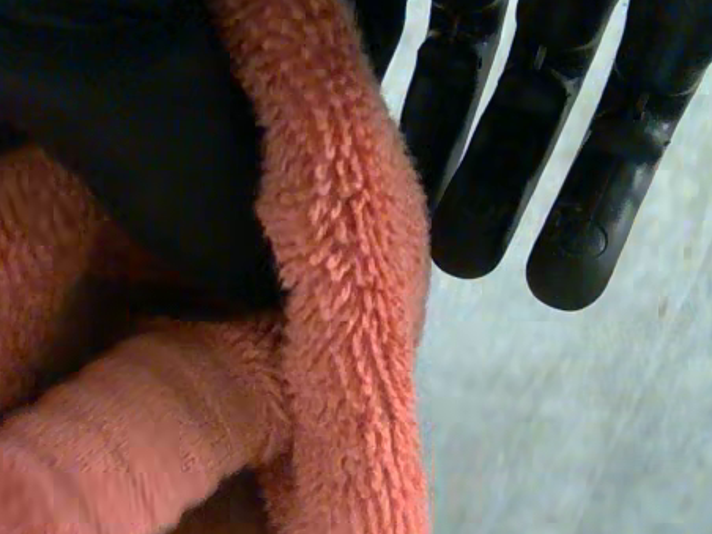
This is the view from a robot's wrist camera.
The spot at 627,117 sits 0.114 m from the camera.
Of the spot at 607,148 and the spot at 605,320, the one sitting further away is the spot at 605,320.
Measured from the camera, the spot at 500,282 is 0.617 m away.
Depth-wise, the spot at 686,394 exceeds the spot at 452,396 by 0.103 m.
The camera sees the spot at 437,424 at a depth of 0.653 m.
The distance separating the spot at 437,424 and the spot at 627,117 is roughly 0.574 m.
